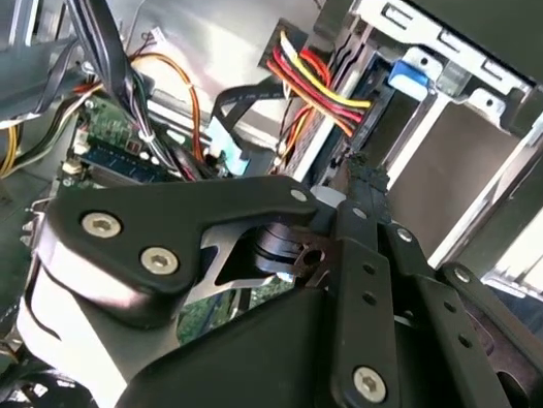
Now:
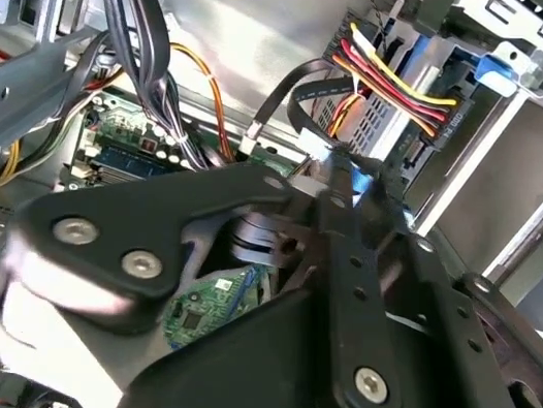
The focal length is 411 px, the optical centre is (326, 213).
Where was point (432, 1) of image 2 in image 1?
[329, 8]
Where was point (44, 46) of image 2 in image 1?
[21, 49]
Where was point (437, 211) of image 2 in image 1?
hidden
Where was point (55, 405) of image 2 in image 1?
[37, 387]
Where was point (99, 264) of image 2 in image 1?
on the gripper
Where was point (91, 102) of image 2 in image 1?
[82, 105]
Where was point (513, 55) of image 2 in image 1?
[424, 61]
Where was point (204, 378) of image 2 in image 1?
on the gripper
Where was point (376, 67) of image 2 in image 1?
[299, 72]
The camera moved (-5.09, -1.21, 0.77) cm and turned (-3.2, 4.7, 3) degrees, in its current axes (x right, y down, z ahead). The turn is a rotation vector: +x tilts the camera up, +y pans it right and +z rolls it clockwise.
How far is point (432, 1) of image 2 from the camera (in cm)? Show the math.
Same point in image 1: (329, 8)
Lens distortion: small
With the camera's turn undone = (329, 8) rotated by (3.2, -4.7, -3) degrees = (283, -21)
Shift in x = 283 - 432 = -149 px
Pixels from centre = 283 - 326 = -43 px
Depth = (focal length * move right - pixels from centre * move ahead) / shift = (411 * (-5.09) - (-43) * 0.77) / (-149) = (-2091.99 - (-33.11)) / (-149) = -2058.88 / (-149) = 13.8 cm
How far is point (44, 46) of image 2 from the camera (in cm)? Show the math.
Same point in image 1: (21, 49)
Lens distortion: small
With the camera's turn undone = (21, 49) rotated by (3.2, -4.7, -3) degrees = (-53, 28)
Shift in x = -53 - 44 = -97 px
Pixels from centre = -53 - 326 = -379 px
Depth = (focal length * move right - pixels from centre * move ahead) / shift = (411 * (-5.09) - (-379) * 0.77) / (-97) = (-2091.99 - (-291.83)) / (-97) = -1800.16 / (-97) = 18.6 cm
